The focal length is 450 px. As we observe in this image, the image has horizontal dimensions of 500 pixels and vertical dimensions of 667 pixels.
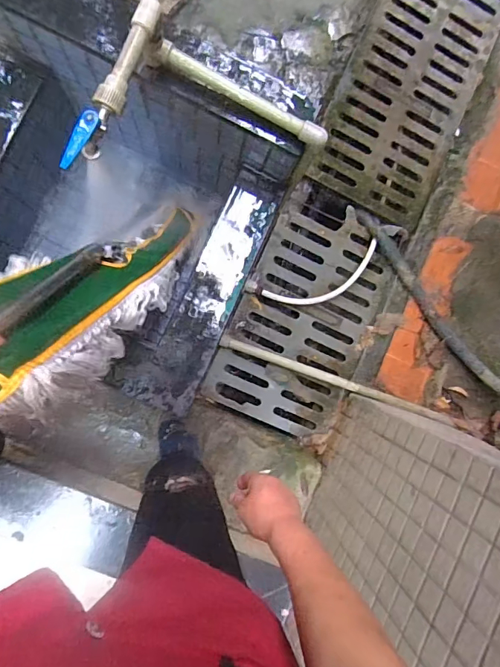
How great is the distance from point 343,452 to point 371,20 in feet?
4.06

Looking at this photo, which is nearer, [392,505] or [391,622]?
[391,622]

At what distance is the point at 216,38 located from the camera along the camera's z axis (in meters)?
1.20

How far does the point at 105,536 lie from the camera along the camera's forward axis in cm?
103.5

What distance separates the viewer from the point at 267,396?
4.264 feet

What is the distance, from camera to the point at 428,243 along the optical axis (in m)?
1.32

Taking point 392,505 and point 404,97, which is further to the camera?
point 404,97

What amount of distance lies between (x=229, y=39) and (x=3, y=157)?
68.6cm

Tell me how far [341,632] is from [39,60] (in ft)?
3.44

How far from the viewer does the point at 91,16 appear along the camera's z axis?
2.622ft

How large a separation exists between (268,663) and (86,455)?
89.4cm

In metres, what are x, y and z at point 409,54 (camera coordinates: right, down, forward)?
(0.474, -0.828, 1.310)

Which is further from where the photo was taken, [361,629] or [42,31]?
[42,31]

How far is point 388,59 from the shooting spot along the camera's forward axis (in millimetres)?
1315

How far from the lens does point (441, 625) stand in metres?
0.65

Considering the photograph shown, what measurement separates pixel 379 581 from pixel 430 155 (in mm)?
1137

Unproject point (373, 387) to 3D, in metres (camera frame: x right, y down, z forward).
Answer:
(0.360, 0.157, 1.314)

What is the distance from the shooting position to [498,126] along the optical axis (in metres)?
1.42

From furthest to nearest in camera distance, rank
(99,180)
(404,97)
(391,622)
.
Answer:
(404,97) > (99,180) > (391,622)

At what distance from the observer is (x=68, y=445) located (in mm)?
1182

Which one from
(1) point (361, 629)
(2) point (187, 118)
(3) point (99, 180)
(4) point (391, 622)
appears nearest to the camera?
(1) point (361, 629)

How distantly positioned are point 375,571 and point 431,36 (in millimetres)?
1420

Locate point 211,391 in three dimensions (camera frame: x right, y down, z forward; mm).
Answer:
(-108, 164, 1277)
